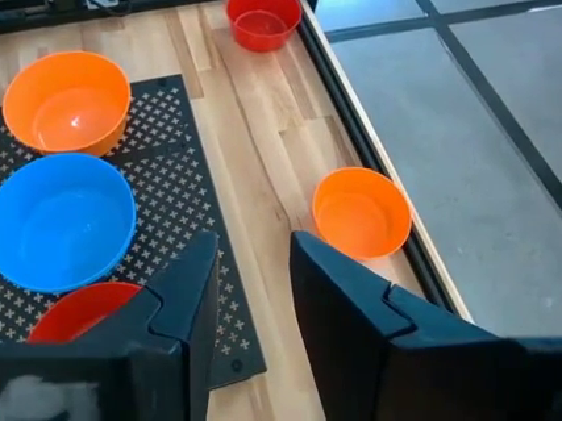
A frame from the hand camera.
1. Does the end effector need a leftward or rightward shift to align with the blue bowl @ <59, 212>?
left
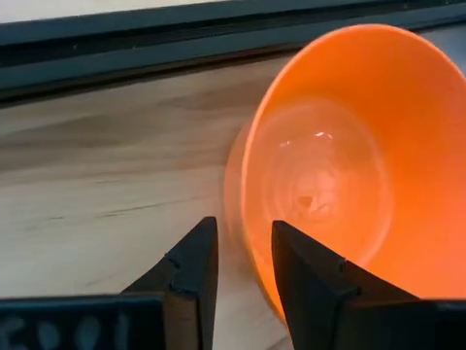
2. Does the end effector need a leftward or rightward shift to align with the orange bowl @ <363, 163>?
right
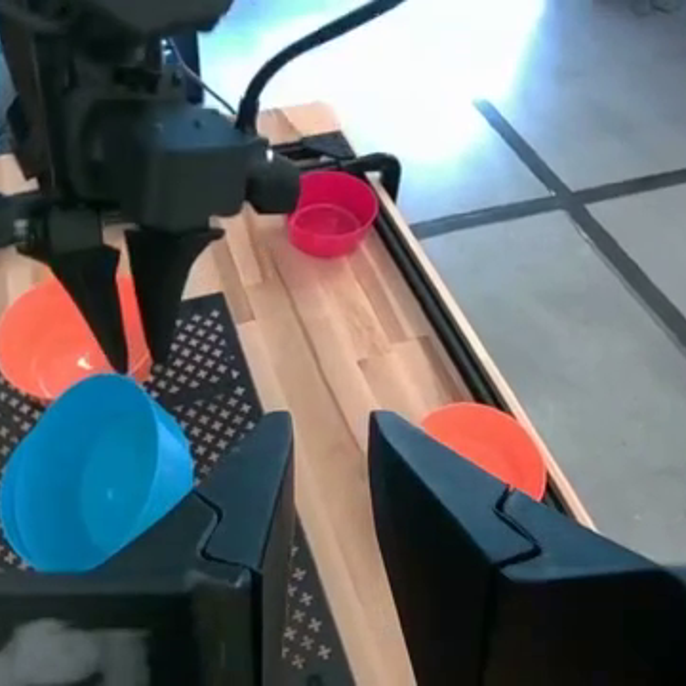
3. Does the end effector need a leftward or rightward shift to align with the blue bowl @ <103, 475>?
left
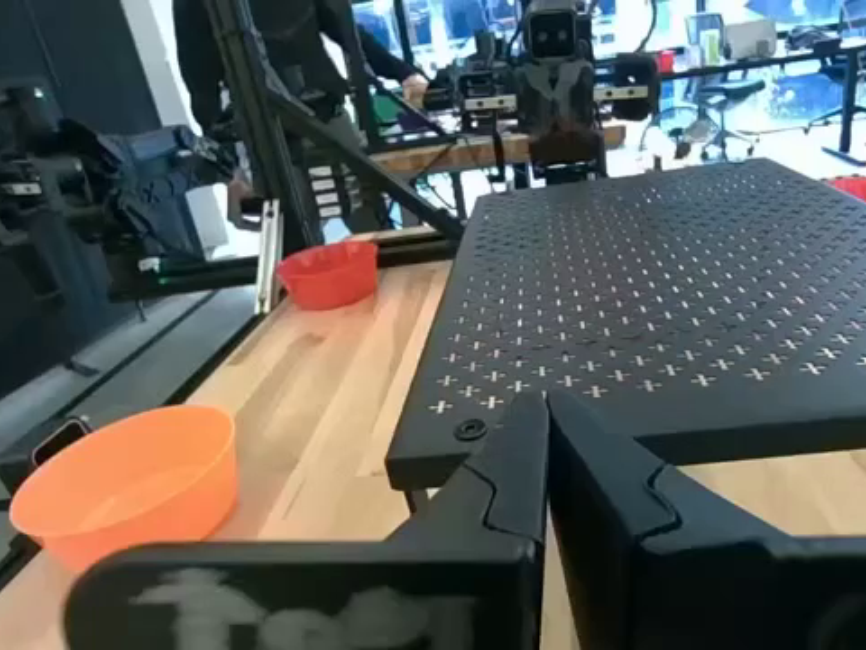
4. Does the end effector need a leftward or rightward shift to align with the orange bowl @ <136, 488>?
left
